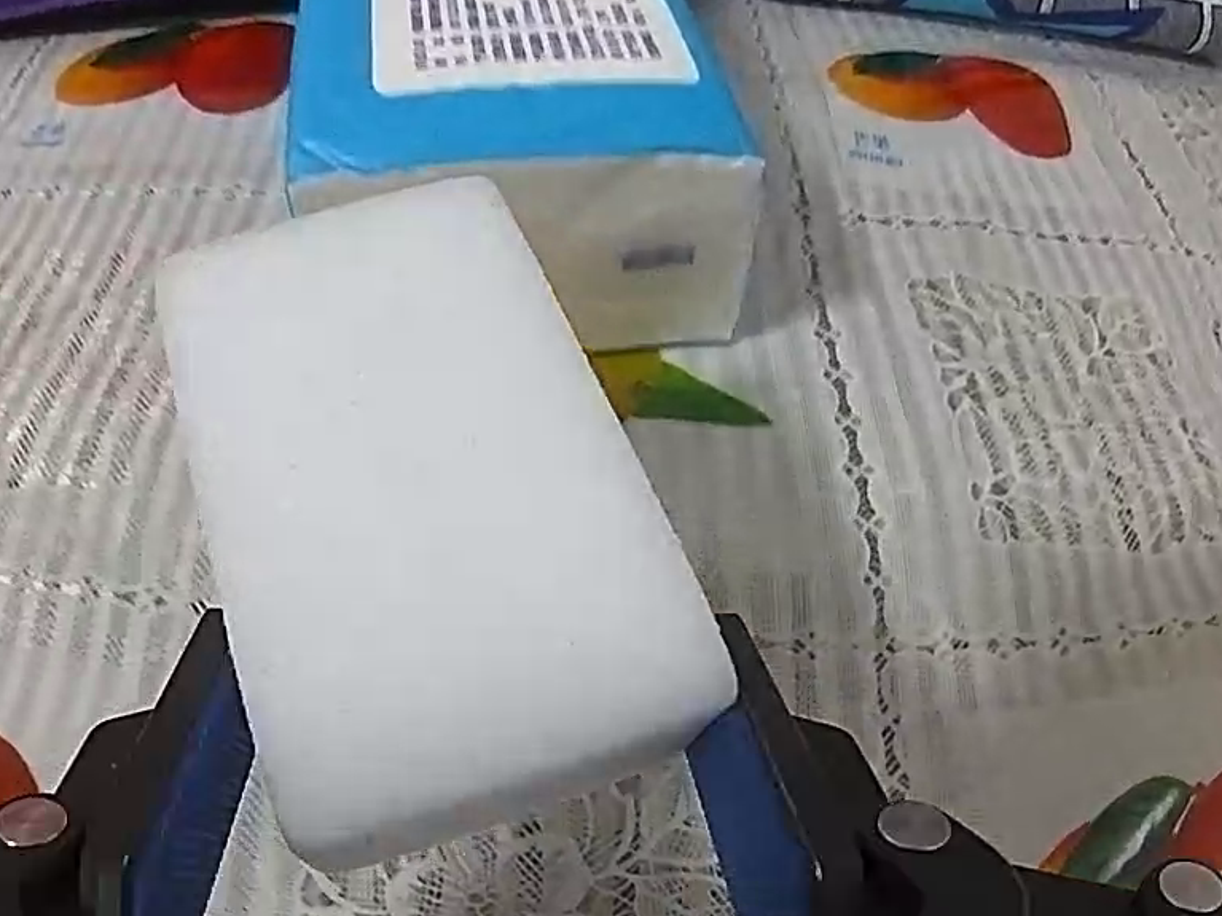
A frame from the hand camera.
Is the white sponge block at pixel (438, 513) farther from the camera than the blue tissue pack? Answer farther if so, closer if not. Closer.
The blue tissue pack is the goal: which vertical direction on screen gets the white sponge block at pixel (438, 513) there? Up.
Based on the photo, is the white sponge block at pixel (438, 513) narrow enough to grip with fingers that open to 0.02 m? No.
